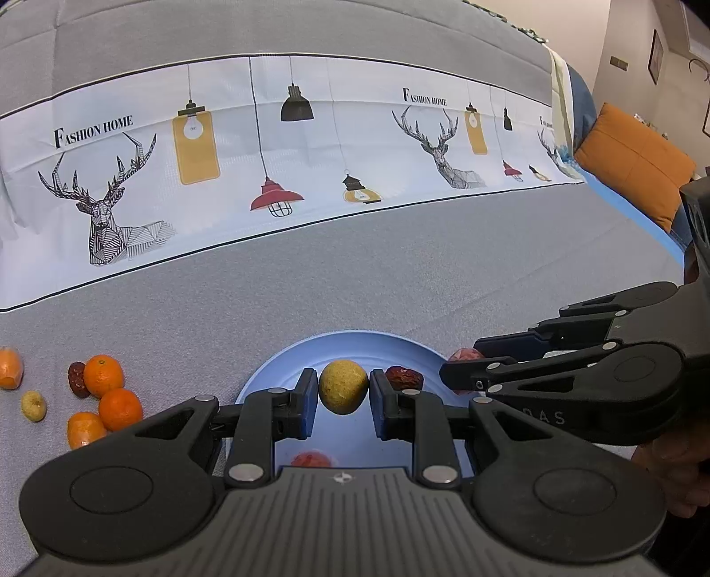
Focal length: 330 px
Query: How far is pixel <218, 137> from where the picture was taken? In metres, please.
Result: 0.423 meters
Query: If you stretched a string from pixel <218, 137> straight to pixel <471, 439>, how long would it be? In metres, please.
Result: 0.490 meters
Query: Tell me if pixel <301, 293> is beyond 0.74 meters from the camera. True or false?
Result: false
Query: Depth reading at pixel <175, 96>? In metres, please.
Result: 0.371 meters
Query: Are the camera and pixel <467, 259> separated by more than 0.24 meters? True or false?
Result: true
